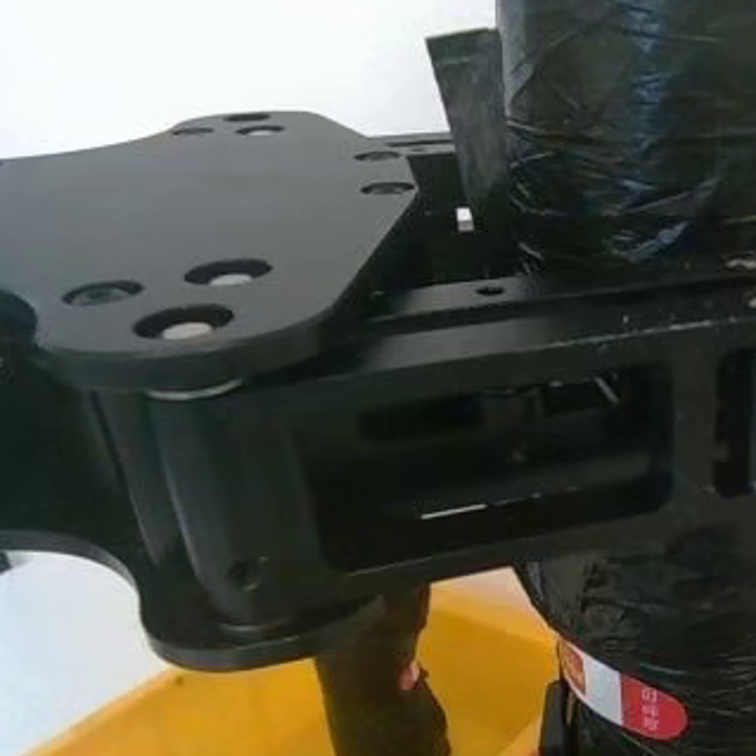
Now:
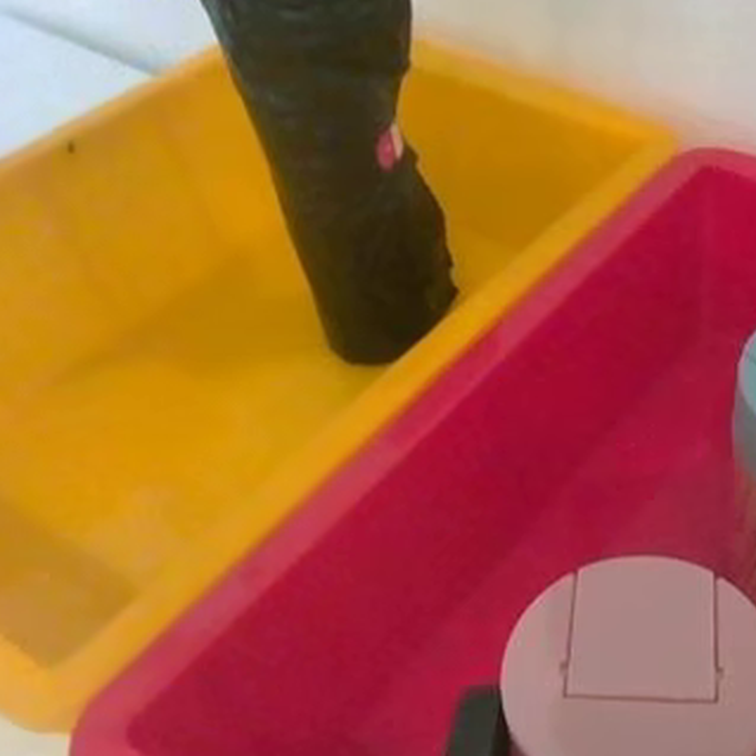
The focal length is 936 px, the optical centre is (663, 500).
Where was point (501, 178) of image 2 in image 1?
[489, 682]
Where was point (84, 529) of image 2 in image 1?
out of view
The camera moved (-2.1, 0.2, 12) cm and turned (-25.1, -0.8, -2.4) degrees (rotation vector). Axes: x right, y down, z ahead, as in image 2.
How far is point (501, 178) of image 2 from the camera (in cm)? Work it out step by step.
In image 1: (489, 682)
Lens distortion: small
With the camera's turn undone = (489, 682) rotated by (25.1, 0.8, 2.4) degrees = (502, 258)
Shift in y = 258 - 178 = 80 px
Pixels from centre = 258 - 500 = -242 px
Depth = (focal length × move down - pixels from centre × move ahead) / shift = (936 × 0.2 - (-242) × 12) / 80 = (187.2 - (-2904)) / 80 = 3091.2 / 80 = 38.6 cm
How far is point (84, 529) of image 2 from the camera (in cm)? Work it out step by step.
In image 1: out of view, so can't triangulate
Depth ≈ 30.9 cm
